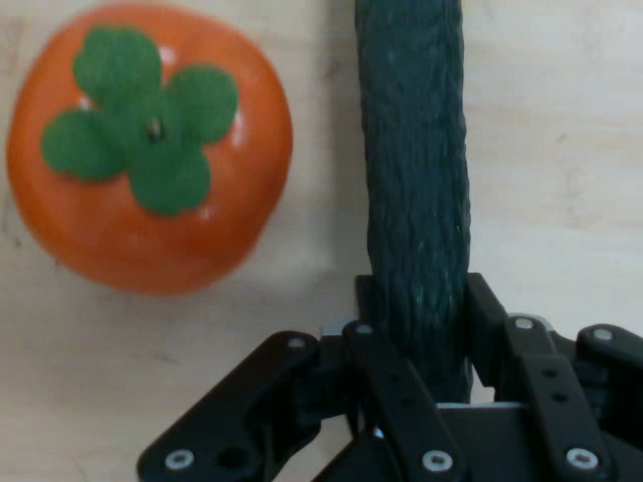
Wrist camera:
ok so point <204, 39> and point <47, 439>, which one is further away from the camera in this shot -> point <47, 439>
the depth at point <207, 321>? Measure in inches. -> 8.6 inches
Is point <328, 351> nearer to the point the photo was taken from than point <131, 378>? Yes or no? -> yes
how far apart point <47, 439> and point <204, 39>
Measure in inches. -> 5.6 inches
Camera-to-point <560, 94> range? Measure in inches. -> 9.7 inches
